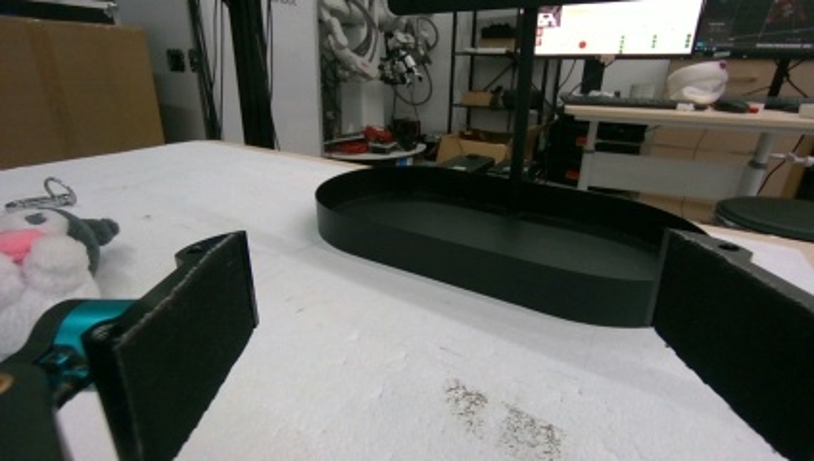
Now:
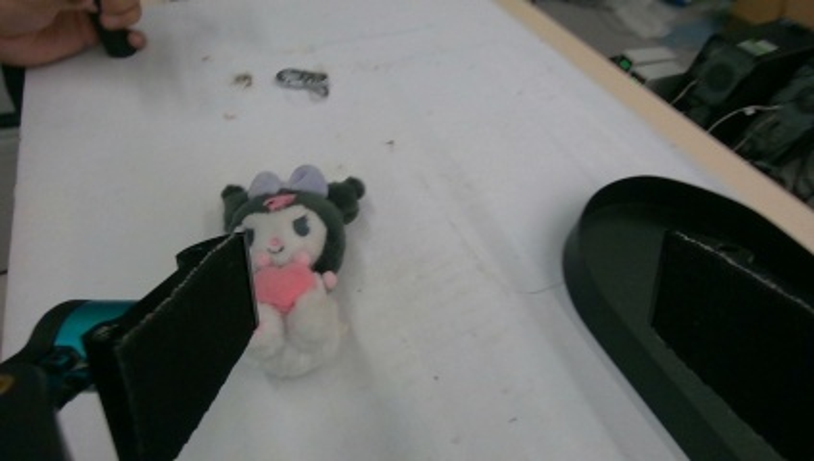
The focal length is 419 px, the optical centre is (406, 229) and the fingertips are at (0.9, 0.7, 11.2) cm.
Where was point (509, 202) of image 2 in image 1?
[266, 219]
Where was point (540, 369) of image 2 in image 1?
[316, 280]
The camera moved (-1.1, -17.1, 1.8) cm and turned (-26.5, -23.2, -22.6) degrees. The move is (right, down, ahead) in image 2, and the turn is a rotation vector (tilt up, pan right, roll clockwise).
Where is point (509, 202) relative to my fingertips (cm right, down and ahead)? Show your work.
Same point in image 1: (266, 219)
Lens distortion: small
Corrected for the turn = (266, 219) rotated by (26.5, 23.2, 22.6) degrees = (490, -11)
Shift in y = -11 - 202 = -213 px
Pixels from centre = -11 - 229 = -240 px
Depth = (focal length × move down - pixels from centre × move ahead) / shift = (419 × (-17.1) - (-240) × 1.8) / (-213) = (-7164.9 - (-432)) / (-213) = -6732.9 / (-213) = 31.6 cm
Right of the camera = (x - centre x) × depth / focal length = (509 - 406) × 31.6 / 419 = 7.8 cm
Down from the camera = (y - centre y) × depth / focal length = (202 - 229) × 31.6 / 419 = -2.0 cm
Offset = (right, down, depth) - fingertips = (7.8, -2.0, 31.6) - (0.9, 0.7, 11.2) = (6.9, -2.7, 20.4) cm
If I closed now, would that point be between the fingertips? no
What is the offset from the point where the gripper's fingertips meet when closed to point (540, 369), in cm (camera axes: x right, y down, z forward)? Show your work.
Same point in image 1: (316, 280)
Lens distortion: small
Corrected for the turn = (316, 280) rotated by (26.5, 23.2, 22.6) degrees = (514, 76)
Shift in y = 76 - 369 = -293 px
Pixels from centre = 76 - 229 = -153 px
Depth = (focal length × move down - pixels from centre × move ahead) / shift = (419 × (-17.1) - (-153) × 1.8) / (-293) = (-7164.9 - (-275.4)) / (-293) = -6889.5 / (-293) = 23.5 cm
Right of the camera = (x - centre x) × depth / focal length = (540 - 406) × 23.5 / 419 = 7.5 cm
Down from the camera = (y - centre y) × depth / focal length = (369 - 229) × 23.5 / 419 = 7.9 cm
Offset = (right, down, depth) - fingertips = (7.5, 7.9, 23.5) - (0.9, 0.7, 11.2) = (6.6, 7.2, 12.3) cm
If I closed now, would that point be between the fingertips? no
